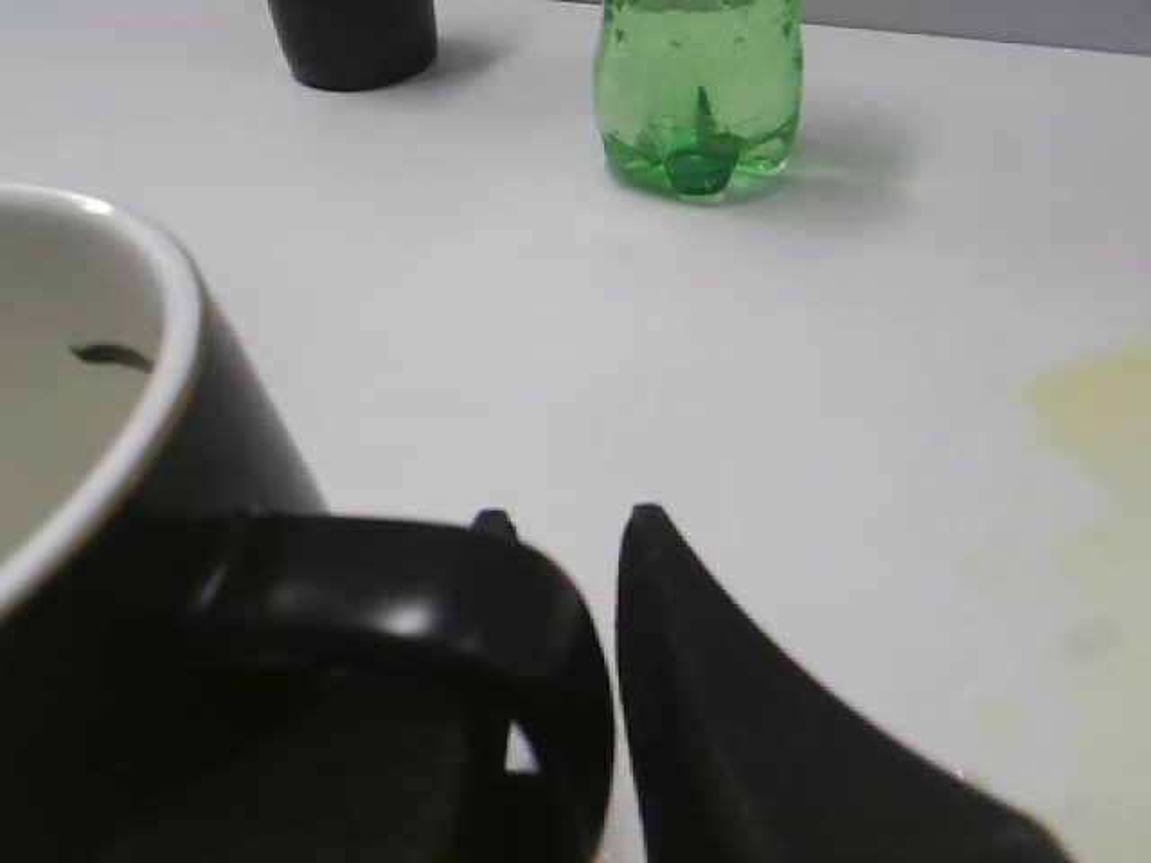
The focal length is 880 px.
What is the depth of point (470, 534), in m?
0.078
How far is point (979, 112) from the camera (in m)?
0.284
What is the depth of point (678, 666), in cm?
8.1
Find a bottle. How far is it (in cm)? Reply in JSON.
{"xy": [696, 76], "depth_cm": 23.1}
